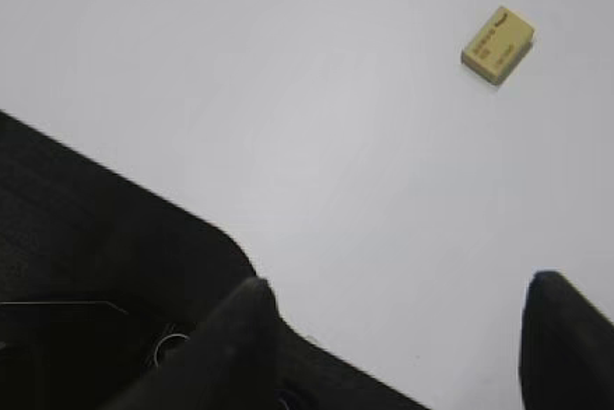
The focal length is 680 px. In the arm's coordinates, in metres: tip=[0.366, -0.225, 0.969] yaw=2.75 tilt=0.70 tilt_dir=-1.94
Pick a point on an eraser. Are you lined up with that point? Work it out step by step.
Eraser: at (502, 41)
Where the gripper would land, going straight down: (404, 357)
Error right in the image ~ 0.048 m
Error up in the image ~ 0.146 m
Image right, in the arm's axes = (cos(yaw), sin(yaw)) = (cos(2.75), sin(2.75)) = (-0.924, 0.382)
Image up, in the arm's axes = (-sin(yaw), cos(yaw)) = (-0.382, -0.924)
Move = error right * image right + error up * image up = 0.048 * (-0.924, 0.382) + 0.146 * (-0.382, -0.924) = (-0.100, -0.117) m
Target = tip + move = (0.366, -0.225) + (-0.100, -0.117) = (0.266, -0.342) m
Distance to move = sqrt((-0.100)**2 + (-0.117)**2) = 0.154 m
Lined up (within 0.02 m)? 0.154 >= 0.02, so no
